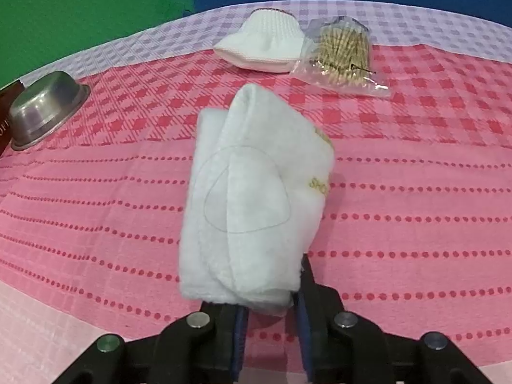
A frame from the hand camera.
Q: What's the grasp width for the folded white slipper at x=255, y=198?
A: 5.3 cm
Q: So how far away from us is the white knitted sock at x=264, y=44 in this picture?
A: 24.5 cm
Q: Identify whichever of the pink checked tablecloth at x=467, y=189 and the folded white slipper at x=255, y=198 lies farther from the camera.
A: The pink checked tablecloth
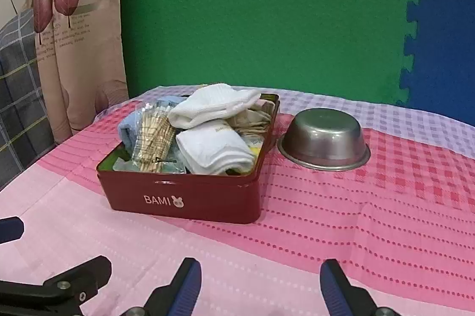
Q: What's the grasp width for the steel bowl at x=324, y=140?
A: 10.8 cm
Q: So how far away from us is the blue cloth at x=129, y=131 in this picture?
A: 26.9 cm
Q: Identify whichever of the steel bowl at x=324, y=140 and the dark red BAMI tin at x=184, y=195 lies farther from the camera.
A: The steel bowl
